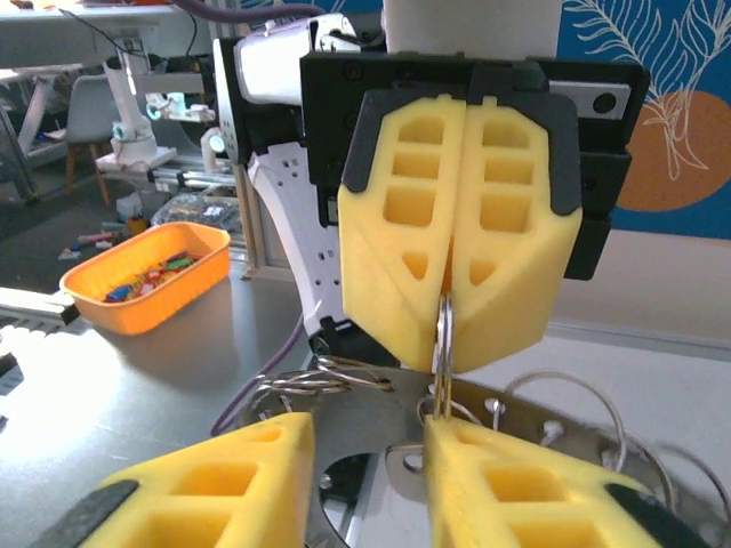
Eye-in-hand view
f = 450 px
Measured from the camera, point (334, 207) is 16.7 centimeters away.
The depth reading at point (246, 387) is 55.9 centimeters.
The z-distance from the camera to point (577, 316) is 73.4 centimeters.
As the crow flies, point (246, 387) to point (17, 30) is 66.0 centimeters.
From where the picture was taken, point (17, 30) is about 68.8 centimeters away.
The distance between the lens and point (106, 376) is 58.2 centimeters.
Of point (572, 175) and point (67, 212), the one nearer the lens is point (572, 175).
